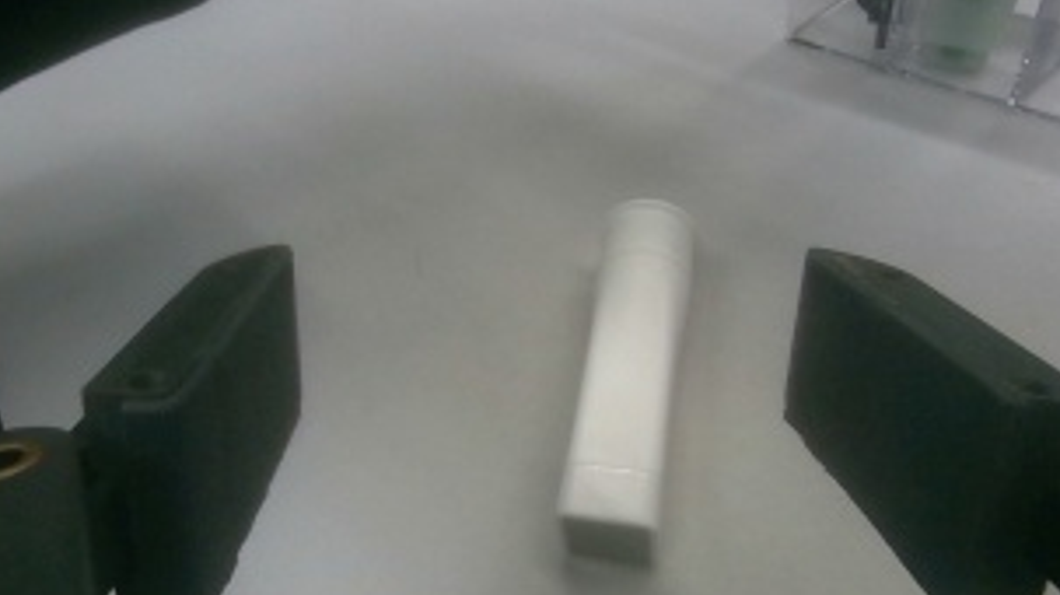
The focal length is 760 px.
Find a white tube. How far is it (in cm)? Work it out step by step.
Position in the image: (617, 453)
Endpoints: (585, 373), (669, 385)
Apparent size = √((669 - 585)² + (385 - 373)²) = 85 px
Physical size ≈ 1.8 cm
Distance = focal length × physical size / apparent size = 760 × 1.8 / 85 = 16.1 cm
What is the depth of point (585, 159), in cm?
26.1
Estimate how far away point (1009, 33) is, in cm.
22.7
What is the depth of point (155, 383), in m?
0.068
